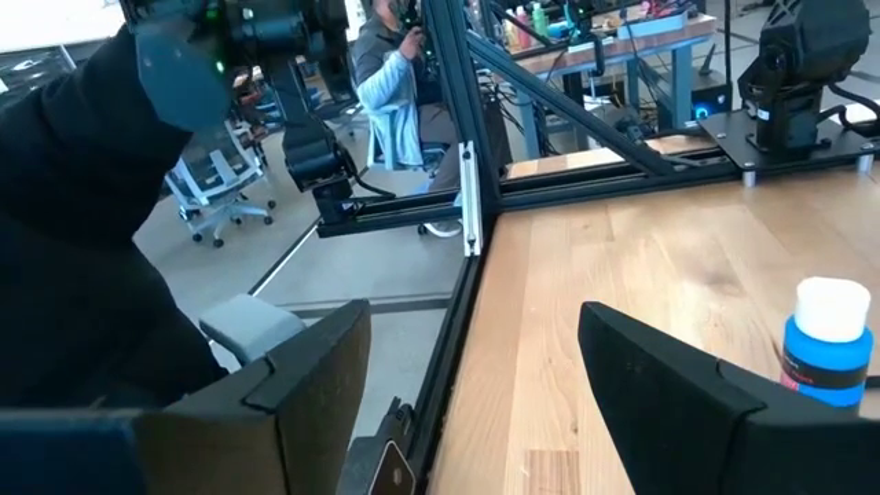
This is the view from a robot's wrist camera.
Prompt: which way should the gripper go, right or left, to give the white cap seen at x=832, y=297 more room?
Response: left

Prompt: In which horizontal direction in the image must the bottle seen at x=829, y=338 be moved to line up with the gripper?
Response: left

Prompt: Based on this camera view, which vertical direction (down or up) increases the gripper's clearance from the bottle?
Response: up

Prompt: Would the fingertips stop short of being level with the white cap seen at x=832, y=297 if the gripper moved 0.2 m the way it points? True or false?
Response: false

